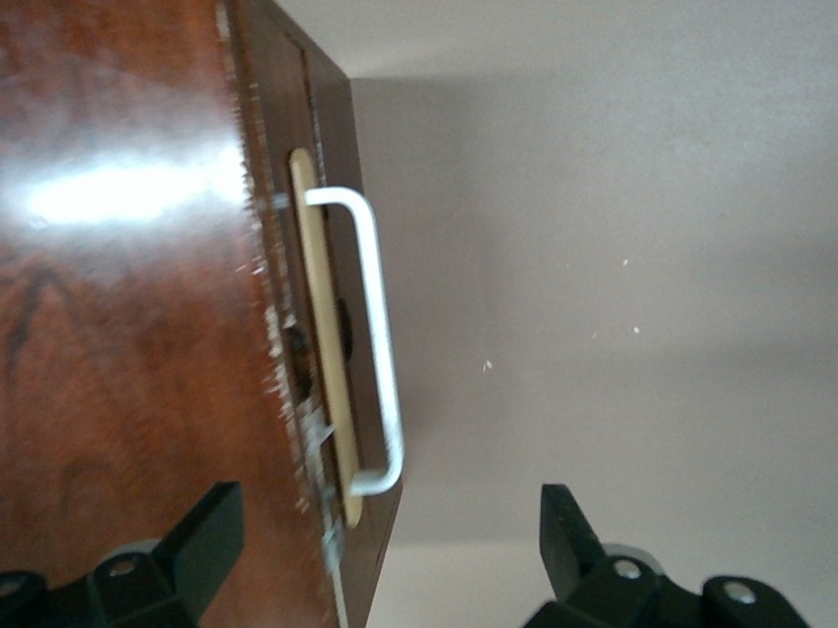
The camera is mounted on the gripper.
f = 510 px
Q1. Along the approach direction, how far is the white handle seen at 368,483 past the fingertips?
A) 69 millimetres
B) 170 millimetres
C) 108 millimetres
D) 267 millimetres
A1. C

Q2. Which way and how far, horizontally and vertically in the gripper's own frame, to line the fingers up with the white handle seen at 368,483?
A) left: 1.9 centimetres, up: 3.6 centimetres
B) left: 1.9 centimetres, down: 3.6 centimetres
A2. B

